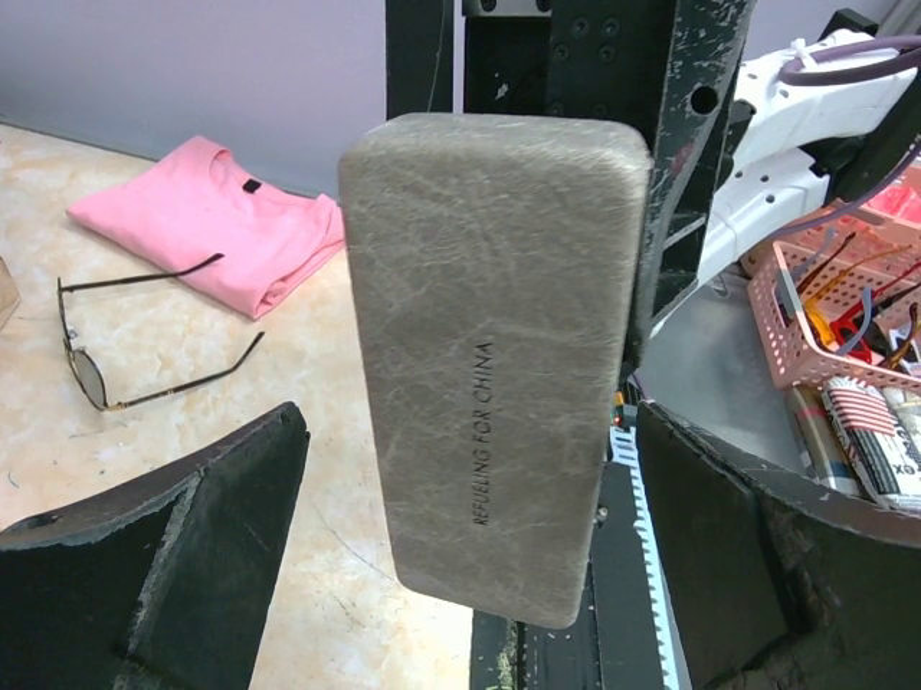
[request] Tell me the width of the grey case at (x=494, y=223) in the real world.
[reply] Approx. 2.5 in
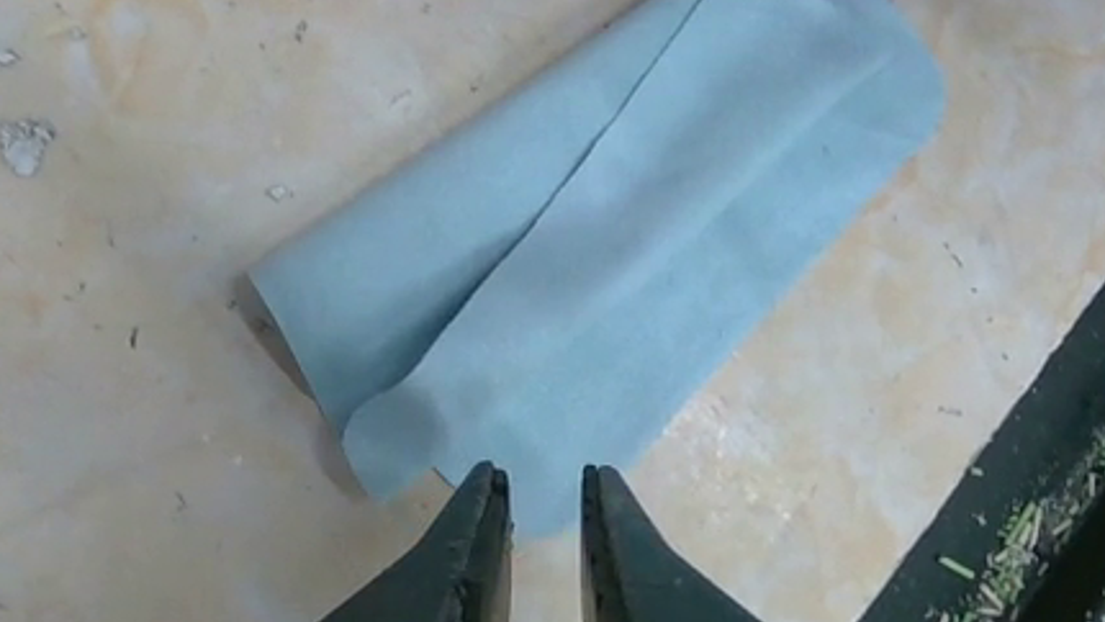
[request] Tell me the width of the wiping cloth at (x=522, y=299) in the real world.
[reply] Approx. 2.5 in
